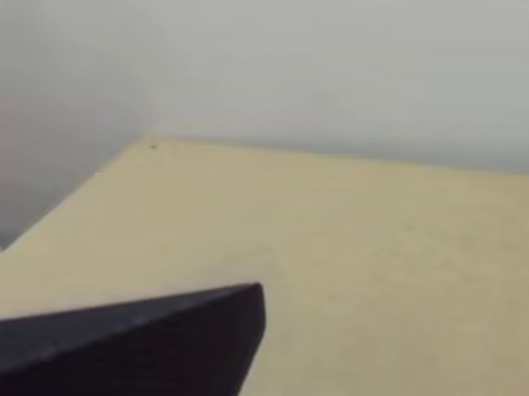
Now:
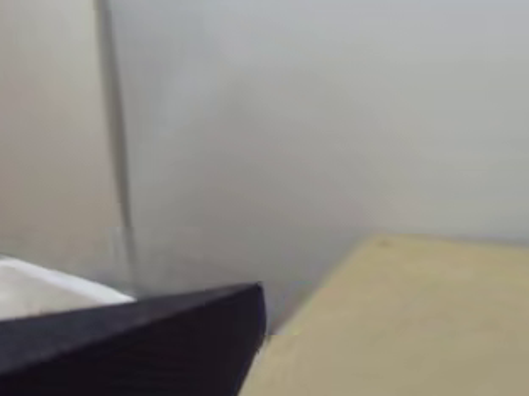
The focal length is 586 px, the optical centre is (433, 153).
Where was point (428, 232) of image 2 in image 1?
[201, 134]
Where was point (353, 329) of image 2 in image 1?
[113, 220]
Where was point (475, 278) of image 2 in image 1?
[246, 175]
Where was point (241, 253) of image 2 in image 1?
[16, 163]
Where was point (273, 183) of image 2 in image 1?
[48, 83]
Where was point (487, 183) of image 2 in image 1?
[263, 79]
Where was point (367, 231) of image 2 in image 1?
[139, 133]
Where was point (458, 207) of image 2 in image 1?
[233, 105]
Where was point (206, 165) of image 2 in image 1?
out of view
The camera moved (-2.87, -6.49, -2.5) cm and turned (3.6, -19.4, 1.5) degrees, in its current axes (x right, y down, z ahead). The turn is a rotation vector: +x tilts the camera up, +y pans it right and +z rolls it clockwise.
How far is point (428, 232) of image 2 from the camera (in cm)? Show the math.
Same point in image 1: (201, 134)
Lens distortion: too large to triangulate
Depth by eye: about 63.3 cm
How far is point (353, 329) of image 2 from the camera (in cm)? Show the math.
Same point in image 1: (113, 220)
Lens distortion: too large to triangulate
Depth by eye: about 46.8 cm
